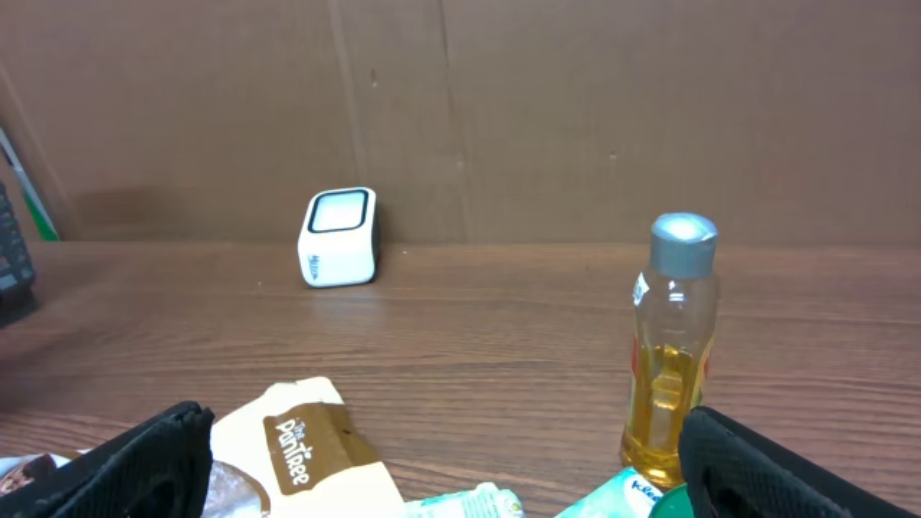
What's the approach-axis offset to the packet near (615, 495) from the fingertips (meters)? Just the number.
0.102

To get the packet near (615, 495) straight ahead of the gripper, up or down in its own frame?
down

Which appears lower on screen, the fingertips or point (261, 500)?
point (261, 500)

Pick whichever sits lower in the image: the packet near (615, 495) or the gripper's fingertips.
the packet near (615, 495)

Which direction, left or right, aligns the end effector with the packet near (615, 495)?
right

